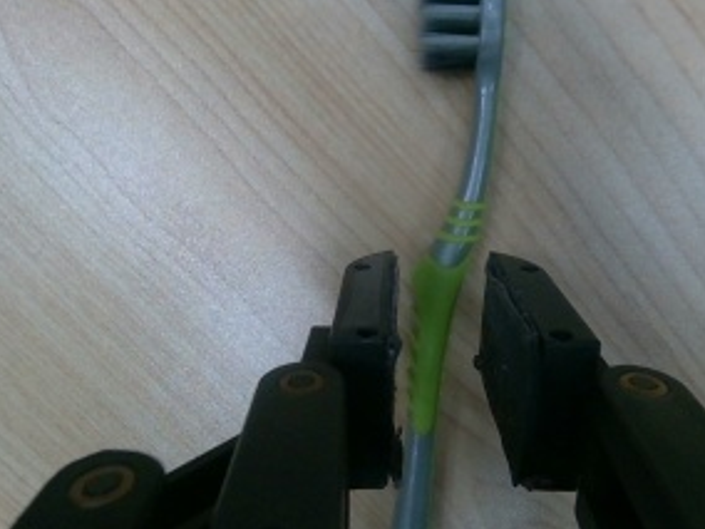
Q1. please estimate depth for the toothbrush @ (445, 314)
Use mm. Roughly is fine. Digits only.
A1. 113

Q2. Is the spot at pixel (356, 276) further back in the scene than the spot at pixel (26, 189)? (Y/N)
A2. N

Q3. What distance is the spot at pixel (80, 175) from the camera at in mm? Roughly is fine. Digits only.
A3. 123

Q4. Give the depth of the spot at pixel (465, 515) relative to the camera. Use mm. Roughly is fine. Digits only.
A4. 129

